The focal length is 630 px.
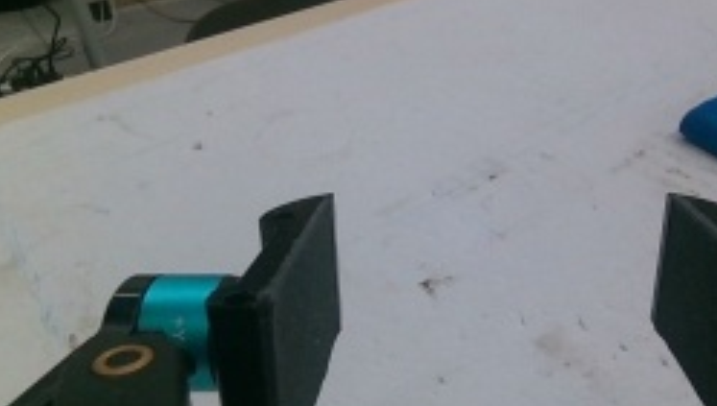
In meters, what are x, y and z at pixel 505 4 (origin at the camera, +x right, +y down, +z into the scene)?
(0.109, -0.146, 0.457)

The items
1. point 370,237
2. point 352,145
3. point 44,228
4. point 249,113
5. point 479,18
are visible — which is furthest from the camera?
point 479,18

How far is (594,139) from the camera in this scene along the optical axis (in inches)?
12.05

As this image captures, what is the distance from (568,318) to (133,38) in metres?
2.07

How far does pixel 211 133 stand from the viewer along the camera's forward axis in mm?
341

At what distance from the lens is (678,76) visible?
35.2 centimetres

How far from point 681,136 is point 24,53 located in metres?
1.87

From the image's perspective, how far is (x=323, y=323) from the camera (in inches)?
4.12

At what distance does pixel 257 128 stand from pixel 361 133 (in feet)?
0.18

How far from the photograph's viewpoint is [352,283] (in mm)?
242

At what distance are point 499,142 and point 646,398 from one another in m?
0.16

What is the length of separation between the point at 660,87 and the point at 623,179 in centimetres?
10.1

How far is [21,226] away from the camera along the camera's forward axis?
0.956 ft

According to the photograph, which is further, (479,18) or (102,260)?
(479,18)

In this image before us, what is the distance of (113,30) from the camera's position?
2.13 meters

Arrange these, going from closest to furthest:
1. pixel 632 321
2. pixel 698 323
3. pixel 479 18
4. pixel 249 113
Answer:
pixel 698 323
pixel 632 321
pixel 249 113
pixel 479 18

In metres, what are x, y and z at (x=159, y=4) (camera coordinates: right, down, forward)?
(-0.666, -0.677, 2.286)

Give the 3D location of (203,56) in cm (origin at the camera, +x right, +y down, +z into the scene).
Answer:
(-9.7, -9.3, 42.0)

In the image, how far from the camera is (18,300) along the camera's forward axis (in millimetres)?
253

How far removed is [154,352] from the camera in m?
0.07

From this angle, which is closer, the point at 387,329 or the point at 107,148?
the point at 387,329

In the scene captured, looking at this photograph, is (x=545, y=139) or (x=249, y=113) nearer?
(x=545, y=139)

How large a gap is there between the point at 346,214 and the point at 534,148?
0.332ft
